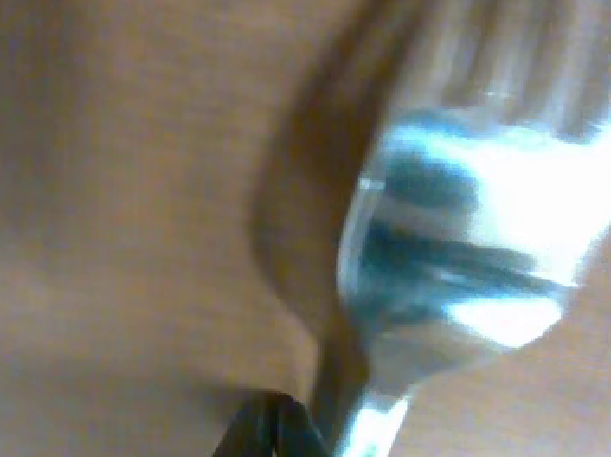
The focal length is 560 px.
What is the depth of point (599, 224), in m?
0.077
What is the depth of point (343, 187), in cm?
8.1
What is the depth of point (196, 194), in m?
0.083
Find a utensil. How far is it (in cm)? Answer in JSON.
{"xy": [488, 198], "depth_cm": 7.6}
